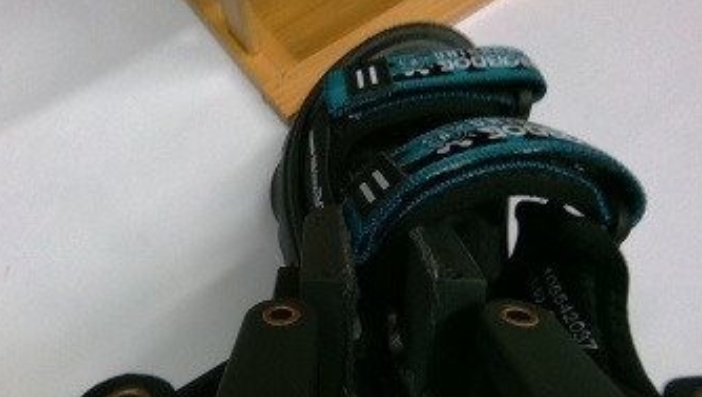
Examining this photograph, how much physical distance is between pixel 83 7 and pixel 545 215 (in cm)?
23.4

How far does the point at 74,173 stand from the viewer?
0.190 meters

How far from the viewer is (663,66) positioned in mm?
217

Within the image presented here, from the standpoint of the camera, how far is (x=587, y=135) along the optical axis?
0.203 m

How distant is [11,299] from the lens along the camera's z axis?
0.556 ft

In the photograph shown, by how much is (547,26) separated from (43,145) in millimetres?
239

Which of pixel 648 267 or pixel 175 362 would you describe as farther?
pixel 648 267

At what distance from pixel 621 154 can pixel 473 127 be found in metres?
0.134

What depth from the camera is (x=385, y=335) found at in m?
0.095

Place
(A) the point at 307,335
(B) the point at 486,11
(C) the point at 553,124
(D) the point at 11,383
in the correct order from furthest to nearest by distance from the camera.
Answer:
(B) the point at 486,11 > (C) the point at 553,124 > (D) the point at 11,383 > (A) the point at 307,335

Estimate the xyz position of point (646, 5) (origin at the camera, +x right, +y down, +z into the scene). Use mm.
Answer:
(144, -94, 230)

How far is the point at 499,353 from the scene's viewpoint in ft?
0.212

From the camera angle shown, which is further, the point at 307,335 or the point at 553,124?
the point at 553,124

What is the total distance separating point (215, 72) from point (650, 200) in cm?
19.7

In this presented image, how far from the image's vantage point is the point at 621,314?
93 mm

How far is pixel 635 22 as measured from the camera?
226mm

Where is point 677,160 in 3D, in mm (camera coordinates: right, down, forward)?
(139, -16, 199)

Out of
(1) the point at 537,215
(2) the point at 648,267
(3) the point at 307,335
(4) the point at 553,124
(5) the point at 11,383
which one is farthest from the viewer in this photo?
(4) the point at 553,124

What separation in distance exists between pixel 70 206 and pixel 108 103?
0.165 ft

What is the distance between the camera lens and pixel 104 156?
0.634ft

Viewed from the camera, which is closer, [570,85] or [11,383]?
[11,383]

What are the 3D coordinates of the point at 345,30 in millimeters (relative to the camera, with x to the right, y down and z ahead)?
(-3, -77, 211)

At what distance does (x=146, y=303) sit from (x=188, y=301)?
16 millimetres
